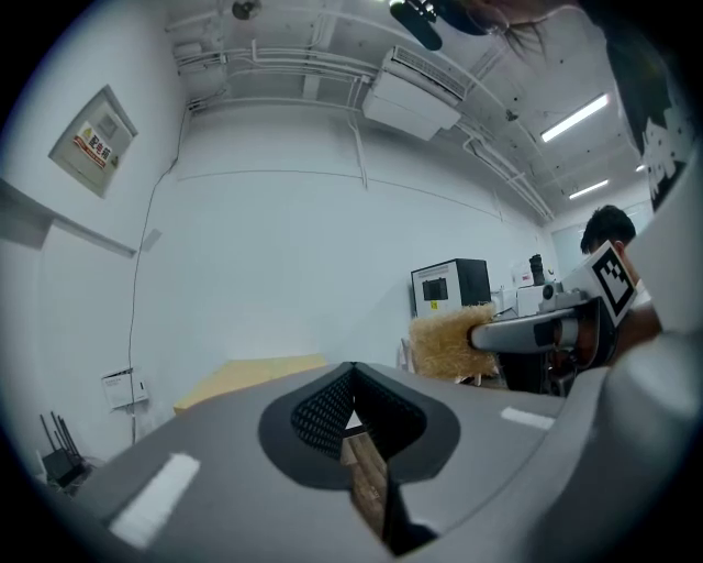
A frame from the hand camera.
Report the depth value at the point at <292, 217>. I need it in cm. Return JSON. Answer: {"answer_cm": 112.3}
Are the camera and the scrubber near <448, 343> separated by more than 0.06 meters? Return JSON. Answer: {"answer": true}
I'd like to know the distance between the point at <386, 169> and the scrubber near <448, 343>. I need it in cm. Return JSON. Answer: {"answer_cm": 180.5}
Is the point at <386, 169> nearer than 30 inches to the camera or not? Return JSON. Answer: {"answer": false}
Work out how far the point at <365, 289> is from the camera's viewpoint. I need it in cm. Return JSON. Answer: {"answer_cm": 120.1}
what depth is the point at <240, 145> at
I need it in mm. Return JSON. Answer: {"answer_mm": 1065}
